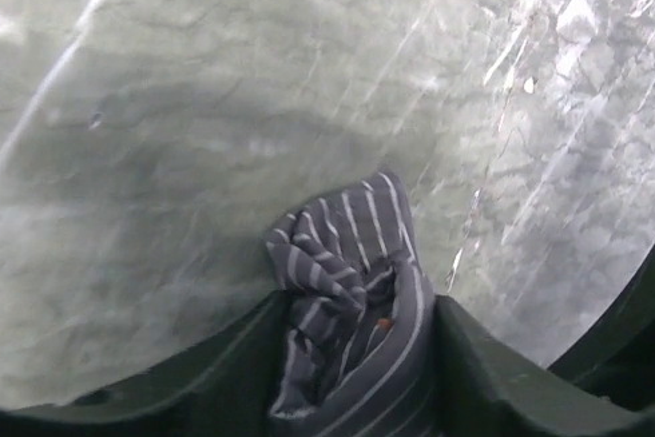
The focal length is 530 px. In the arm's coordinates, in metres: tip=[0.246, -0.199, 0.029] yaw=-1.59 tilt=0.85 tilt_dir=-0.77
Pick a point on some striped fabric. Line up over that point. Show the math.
Striped fabric: pixel (353, 426)
Going straight down, the gripper lands at: (362, 304)
Offset right in the picture ~ -0.022 m
Offset up in the picture ~ -0.014 m
Picture right, in the arm's axes = (cos(yaw), sin(yaw)) = (cos(-1.59), sin(-1.59)) = (-0.019, -1.000)
Picture up, in the arm's axes = (-sin(yaw), cos(yaw)) = (1.000, -0.019)
Move = offset right * picture right + offset up * picture up = -0.022 * (-0.019, -1.000) + (-0.014) * (1.000, -0.019) = (-0.014, 0.022) m
Target = tip + move = (0.246, -0.199) + (-0.014, 0.022) = (0.232, -0.177) m
Length of the move = sqrt((-0.014)**2 + 0.022**2) = 0.026 m
Lined up already (within 0.02 m)? 0.026 >= 0.02, so no
